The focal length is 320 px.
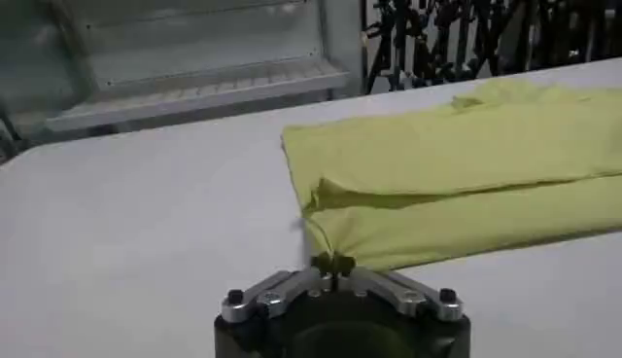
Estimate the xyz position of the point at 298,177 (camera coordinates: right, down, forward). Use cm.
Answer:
(-1.4, -0.6, 34.8)

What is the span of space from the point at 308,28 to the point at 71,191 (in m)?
1.097

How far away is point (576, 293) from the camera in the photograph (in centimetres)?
19.5

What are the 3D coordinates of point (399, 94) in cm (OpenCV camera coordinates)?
(15.7, -15.8, 57.4)

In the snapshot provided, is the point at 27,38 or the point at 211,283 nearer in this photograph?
the point at 211,283

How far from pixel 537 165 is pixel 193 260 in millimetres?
339

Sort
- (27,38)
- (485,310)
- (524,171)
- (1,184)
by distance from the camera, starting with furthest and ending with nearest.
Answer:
1. (27,38)
2. (1,184)
3. (524,171)
4. (485,310)

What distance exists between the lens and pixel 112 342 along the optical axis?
0.198m

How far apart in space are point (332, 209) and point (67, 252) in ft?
0.782

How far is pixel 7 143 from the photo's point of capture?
81.6 centimetres

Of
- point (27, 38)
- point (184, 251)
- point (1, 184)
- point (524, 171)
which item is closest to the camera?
point (184, 251)

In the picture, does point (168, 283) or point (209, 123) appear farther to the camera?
point (209, 123)

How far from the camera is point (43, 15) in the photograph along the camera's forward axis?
1.025 m

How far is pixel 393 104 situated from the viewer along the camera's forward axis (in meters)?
0.532

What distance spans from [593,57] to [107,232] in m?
1.676

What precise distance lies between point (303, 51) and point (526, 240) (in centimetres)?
120.7

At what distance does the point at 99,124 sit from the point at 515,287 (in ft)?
3.537

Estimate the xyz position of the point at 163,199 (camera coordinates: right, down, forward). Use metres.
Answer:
(-0.159, 0.018, 0.342)

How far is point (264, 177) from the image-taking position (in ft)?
1.196

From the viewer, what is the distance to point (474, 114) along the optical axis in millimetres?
446

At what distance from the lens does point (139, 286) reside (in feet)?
0.779

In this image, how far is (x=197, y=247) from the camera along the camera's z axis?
26.9 cm

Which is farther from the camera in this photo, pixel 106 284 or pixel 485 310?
pixel 106 284
